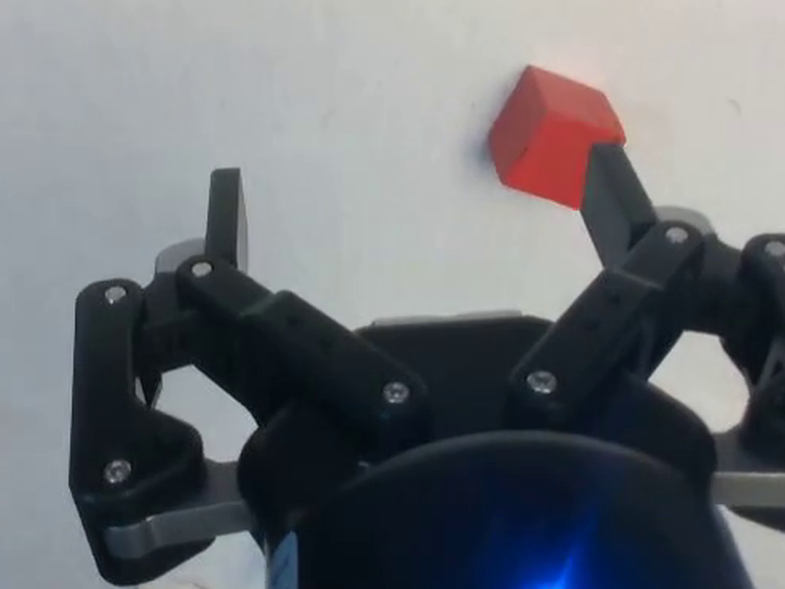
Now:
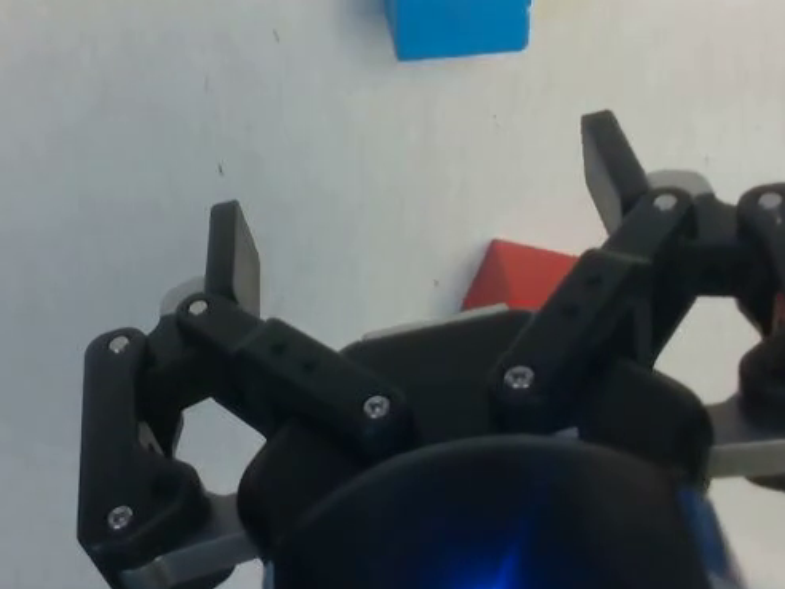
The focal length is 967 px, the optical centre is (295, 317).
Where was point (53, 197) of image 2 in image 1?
out of view
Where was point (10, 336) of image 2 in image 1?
[79, 124]
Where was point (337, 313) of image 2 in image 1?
[379, 131]
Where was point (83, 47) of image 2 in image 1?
out of view
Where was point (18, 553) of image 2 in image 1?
[49, 353]
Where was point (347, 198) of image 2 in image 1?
[406, 13]
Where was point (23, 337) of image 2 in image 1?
[91, 127]
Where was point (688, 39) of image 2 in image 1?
out of view
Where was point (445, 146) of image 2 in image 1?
out of view
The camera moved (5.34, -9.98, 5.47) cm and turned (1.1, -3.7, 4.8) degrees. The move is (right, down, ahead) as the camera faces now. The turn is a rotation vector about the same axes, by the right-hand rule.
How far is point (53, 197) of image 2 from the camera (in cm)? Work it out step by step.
In image 1: out of view, so can't triangulate
Depth by eye ≈ 45.5 cm
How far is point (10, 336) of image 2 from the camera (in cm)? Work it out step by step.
In image 1: (79, 124)
Lens distortion: small
Corrected for the turn = (79, 124) rotated by (-1.1, 3.7, -4.8) degrees = (130, 161)
Parallax in y = 161 - 336 = -175 px
Pixels from centre = 161 - 317 = -156 px
Depth = (focal length × move down - pixels from centre × move ahead) / parallax = (967 × (-9.98) - (-156) × 5.47) / (-175) = (-9650.66 - (-853.32)) / (-175) = -8797.34 / (-175) = 50.3 cm
